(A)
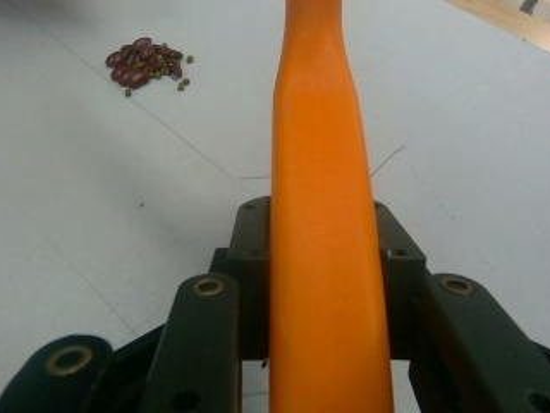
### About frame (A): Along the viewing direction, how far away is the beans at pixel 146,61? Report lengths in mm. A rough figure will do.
258 mm

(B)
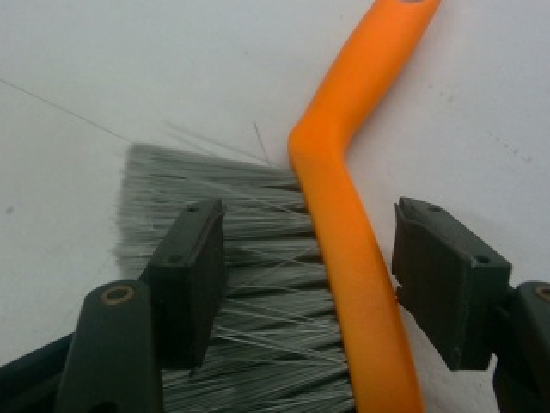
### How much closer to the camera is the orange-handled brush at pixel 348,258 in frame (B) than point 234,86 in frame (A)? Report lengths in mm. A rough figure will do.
164 mm

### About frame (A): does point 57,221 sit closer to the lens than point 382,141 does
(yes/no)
Yes

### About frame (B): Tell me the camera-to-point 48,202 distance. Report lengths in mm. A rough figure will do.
147 mm

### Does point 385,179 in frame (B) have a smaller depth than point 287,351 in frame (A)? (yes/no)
No

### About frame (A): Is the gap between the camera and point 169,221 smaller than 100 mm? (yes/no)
No

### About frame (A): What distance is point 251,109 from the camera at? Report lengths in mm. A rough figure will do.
250 mm

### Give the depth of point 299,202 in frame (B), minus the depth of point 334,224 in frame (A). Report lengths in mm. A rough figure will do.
34 mm

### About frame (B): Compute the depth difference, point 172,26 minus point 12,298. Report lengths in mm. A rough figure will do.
48 mm

